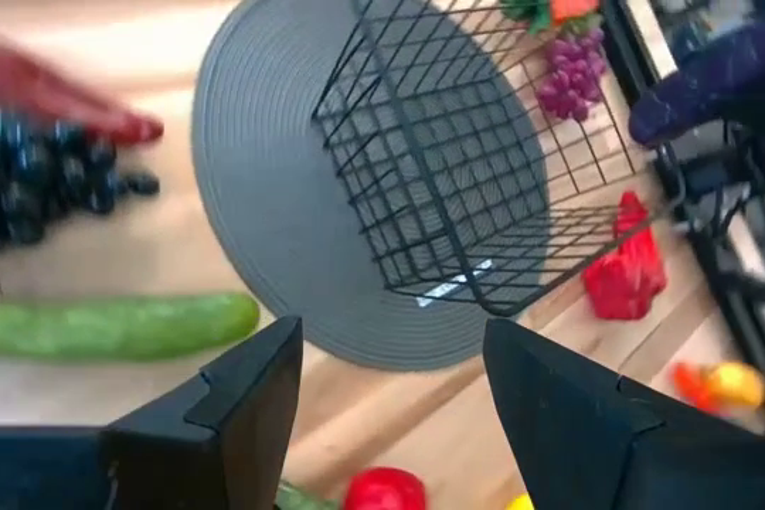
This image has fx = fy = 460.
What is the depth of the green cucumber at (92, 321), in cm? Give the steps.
True size ≈ 3.4 cm
Edges: (92, 298), (94, 360)
Size in the image = sqrt((94 - 92)^2 + (360 - 298)^2) = 62 px
Distance = focal length * true size / size in the image = 460 * 3.4 / 62 = 25.2 cm
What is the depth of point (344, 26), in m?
0.408
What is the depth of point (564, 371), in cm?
7.6
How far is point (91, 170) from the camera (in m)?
0.251
